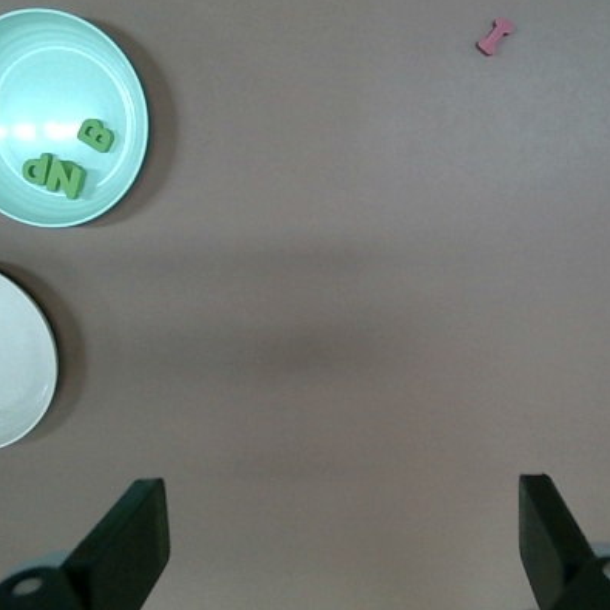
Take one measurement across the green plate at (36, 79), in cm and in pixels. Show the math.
Physical span ≈ 19.7 cm
Edge pixels: (45, 10), (45, 226)
Span in pixels = 226 - 10 = 216 px
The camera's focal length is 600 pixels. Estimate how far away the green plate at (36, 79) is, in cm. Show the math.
Depth = focal length * physical span / span in pixels = 600 * 19.7 / 216 = 54.7 cm
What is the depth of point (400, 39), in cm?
54.3
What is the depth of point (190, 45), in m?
0.556
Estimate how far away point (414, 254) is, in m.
0.572
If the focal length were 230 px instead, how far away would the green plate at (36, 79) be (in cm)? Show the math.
Depth = focal length * physical span / span in pixels = 230 * 19.7 / 216 = 21.0 cm
